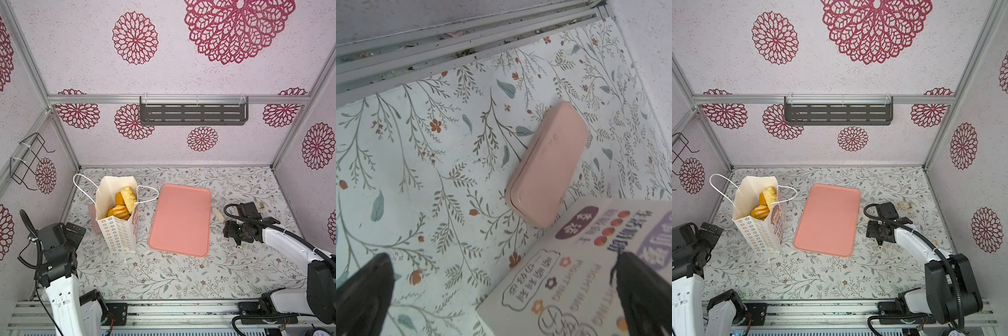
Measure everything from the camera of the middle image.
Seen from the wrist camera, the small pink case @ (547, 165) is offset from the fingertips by 5.3 centimeters right.
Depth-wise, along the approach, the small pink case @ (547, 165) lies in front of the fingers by 18.6 centimeters.
